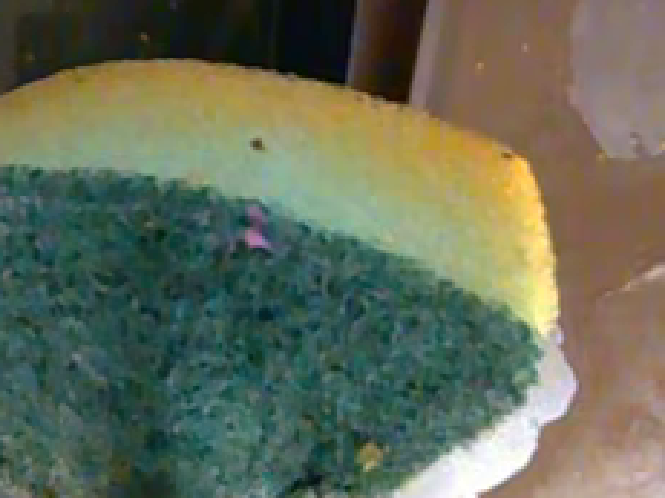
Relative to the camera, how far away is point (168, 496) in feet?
0.271

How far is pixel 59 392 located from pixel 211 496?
1.7 centimetres

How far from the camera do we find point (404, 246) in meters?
0.078

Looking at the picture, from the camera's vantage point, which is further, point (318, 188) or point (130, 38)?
point (130, 38)

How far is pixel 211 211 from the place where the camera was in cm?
7.3

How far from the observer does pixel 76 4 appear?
0.645ft

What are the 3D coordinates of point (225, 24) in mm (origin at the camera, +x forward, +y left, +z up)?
(205, 24, 49)

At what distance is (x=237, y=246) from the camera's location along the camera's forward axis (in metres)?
0.074

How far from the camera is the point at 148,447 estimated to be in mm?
81

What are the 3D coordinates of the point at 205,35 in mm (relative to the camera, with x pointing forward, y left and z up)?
(204, 28, 47)

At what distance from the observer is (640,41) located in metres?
0.226

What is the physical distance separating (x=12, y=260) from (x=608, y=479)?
22.3 cm

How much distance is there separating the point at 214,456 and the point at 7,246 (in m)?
0.026

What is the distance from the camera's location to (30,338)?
3.11 inches

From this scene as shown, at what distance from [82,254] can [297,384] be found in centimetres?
2.2

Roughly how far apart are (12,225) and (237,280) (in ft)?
0.063

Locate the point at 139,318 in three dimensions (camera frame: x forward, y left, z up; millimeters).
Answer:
(77, 16, -6)

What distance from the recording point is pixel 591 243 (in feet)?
0.790
